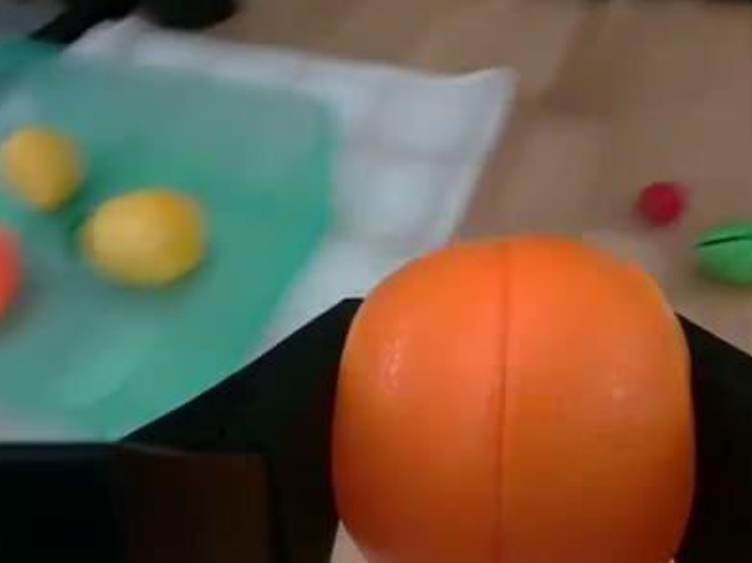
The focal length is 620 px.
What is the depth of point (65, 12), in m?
0.528
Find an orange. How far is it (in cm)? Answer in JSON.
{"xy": [512, 432], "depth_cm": 7.1}
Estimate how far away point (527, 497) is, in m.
0.070
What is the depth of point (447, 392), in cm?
7.3
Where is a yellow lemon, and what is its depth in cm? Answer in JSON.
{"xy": [144, 231], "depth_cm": 28.9}
